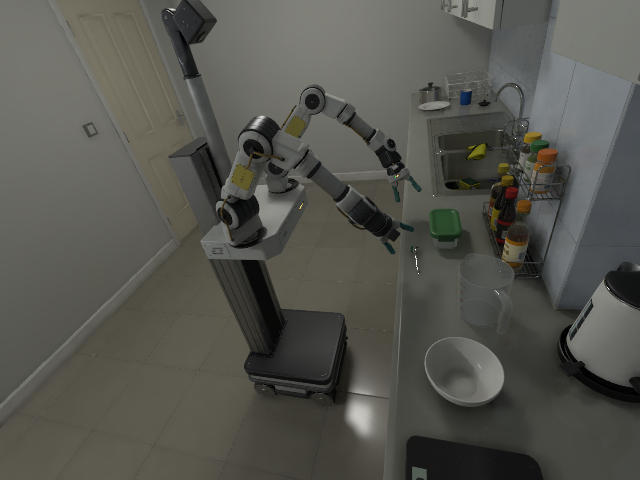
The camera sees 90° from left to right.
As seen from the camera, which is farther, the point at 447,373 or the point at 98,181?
the point at 98,181

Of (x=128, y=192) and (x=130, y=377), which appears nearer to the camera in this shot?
(x=130, y=377)

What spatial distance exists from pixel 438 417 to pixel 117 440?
1713 millimetres

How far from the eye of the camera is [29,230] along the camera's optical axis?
1923 mm

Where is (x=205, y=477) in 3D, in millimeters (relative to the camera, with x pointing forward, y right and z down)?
(1400, -503, 1044)

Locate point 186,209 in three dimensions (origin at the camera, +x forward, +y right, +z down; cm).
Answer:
(323.3, -135.5, -31.0)

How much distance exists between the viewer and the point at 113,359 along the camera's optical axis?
205.1 cm

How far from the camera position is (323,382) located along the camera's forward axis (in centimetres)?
141.7

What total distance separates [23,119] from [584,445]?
281.4cm

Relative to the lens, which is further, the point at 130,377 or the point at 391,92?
the point at 391,92

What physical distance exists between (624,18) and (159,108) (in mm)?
3271

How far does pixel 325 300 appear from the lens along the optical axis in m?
2.160

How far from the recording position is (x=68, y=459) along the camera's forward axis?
1569mm

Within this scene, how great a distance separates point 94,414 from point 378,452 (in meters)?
1.538

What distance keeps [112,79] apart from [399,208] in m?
2.578

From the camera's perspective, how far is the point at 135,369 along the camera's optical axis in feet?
6.414

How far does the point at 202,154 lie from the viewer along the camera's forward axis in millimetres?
1060

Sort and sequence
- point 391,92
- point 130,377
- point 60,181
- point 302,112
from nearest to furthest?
point 302,112
point 130,377
point 60,181
point 391,92

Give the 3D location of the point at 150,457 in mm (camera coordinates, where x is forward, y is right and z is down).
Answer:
(1509, -803, 1031)

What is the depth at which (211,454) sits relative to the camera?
147.4cm

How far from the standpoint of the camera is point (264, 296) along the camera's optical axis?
1.494 meters

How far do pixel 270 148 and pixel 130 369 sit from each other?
190.2 centimetres

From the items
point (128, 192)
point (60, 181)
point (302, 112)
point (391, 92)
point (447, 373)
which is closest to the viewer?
point (447, 373)
